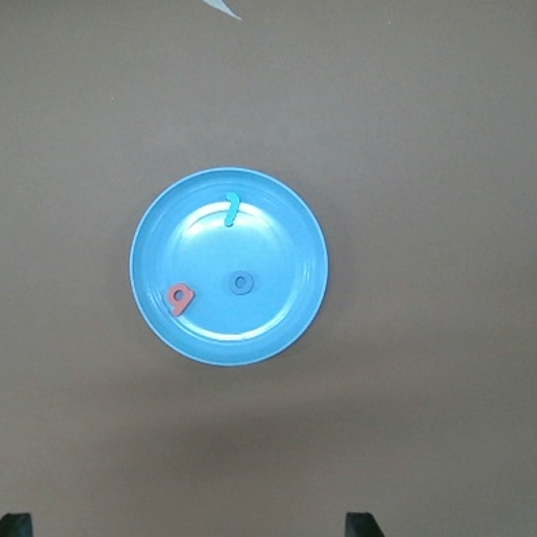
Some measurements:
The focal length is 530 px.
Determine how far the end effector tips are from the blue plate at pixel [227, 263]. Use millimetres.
It's 402 millimetres.
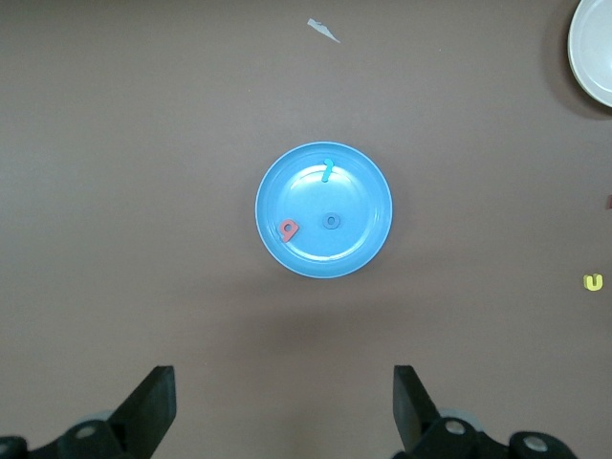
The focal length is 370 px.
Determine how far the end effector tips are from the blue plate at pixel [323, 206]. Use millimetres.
It's 403 millimetres.
